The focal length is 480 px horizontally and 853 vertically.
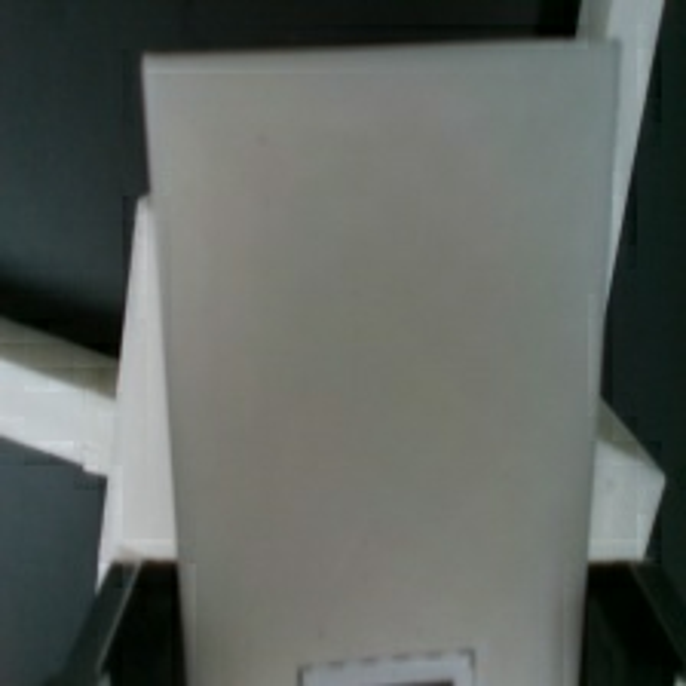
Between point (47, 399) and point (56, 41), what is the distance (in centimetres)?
9.3

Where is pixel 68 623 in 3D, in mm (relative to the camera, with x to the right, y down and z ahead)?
(-152, 87, 264)

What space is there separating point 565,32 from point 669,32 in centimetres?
4.8

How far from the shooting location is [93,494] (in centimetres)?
25.2

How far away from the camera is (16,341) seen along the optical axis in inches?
8.83

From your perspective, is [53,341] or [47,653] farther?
[47,653]

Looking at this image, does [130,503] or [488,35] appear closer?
[130,503]

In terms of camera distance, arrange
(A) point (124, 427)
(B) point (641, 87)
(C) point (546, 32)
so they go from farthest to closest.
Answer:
(C) point (546, 32) > (B) point (641, 87) > (A) point (124, 427)

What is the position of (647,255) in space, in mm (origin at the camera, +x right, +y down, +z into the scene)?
(146, -22, 236)

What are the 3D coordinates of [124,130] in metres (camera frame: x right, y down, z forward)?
(-0.105, -0.055, 0.229)

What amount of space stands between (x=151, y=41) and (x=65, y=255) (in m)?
0.073

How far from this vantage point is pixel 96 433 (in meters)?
0.213

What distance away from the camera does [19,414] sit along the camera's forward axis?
0.703 feet

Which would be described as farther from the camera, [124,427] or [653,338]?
[653,338]

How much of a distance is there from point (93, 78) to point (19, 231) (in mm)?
57

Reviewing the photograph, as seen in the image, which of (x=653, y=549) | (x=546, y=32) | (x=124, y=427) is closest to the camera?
(x=124, y=427)

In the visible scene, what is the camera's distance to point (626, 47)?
0.642 feet

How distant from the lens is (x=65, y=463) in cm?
25.1

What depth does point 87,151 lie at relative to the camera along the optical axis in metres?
0.230

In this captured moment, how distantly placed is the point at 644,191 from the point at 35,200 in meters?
0.292

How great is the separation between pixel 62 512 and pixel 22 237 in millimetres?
82

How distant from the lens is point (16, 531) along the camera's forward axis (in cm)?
25.6

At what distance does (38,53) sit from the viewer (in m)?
0.224
